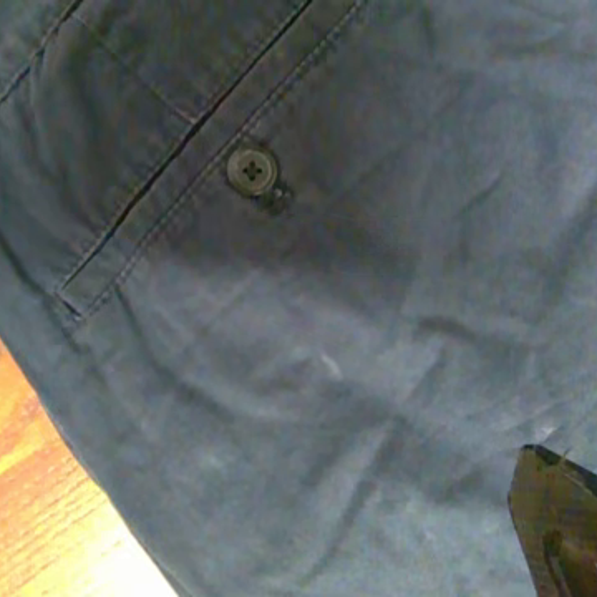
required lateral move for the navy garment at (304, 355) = Right
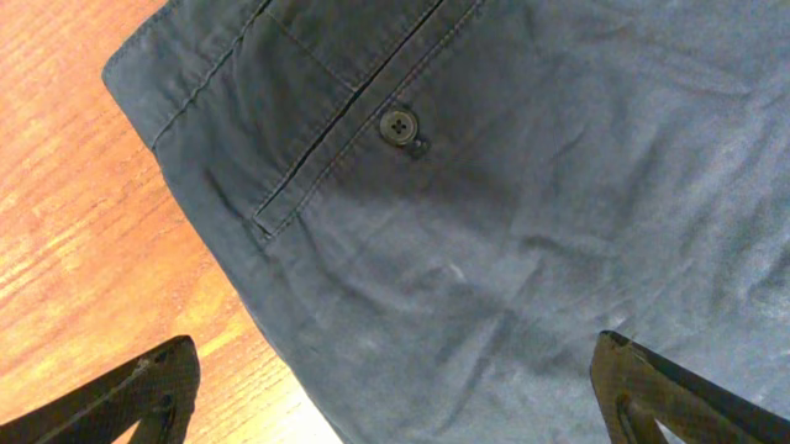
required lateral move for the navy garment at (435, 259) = Right
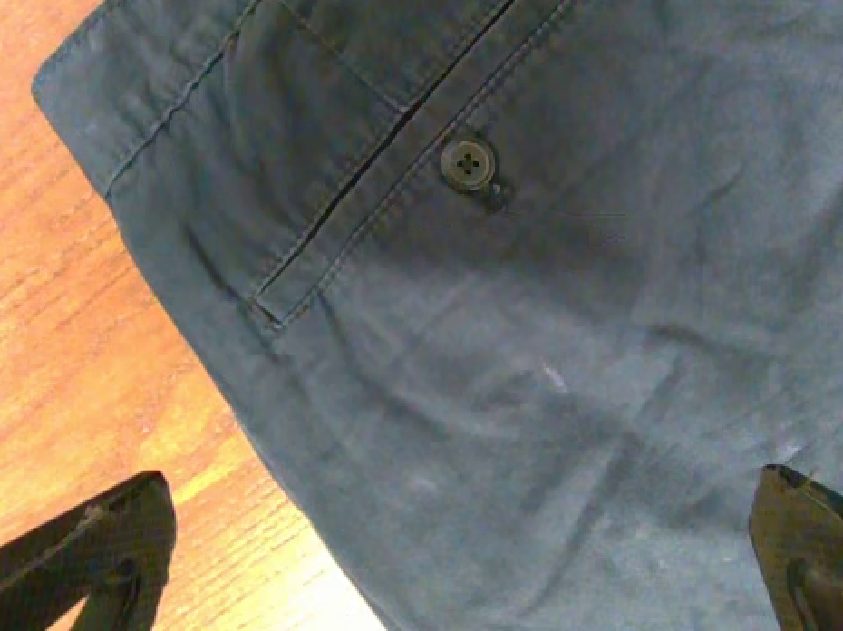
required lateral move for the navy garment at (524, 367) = Right
